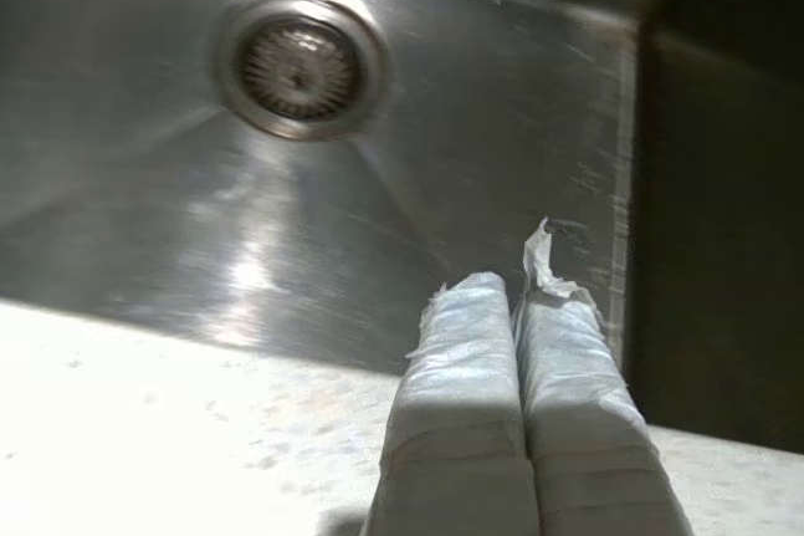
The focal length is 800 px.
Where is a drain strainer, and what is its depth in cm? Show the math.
Pixel: (297, 54)
Edge pixels: (222, 42), (376, 93)
Size in pixels = sqrt((376 - 222)^2 + (93 - 42)^2) = 162 px
Actual size ≈ 11.0 cm
Depth = focal length * actual size / size in pixels = 800 * 11.0 / 162 = 54.3 cm
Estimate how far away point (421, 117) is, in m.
0.556
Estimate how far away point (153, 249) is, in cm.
48.3
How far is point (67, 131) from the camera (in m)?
0.501
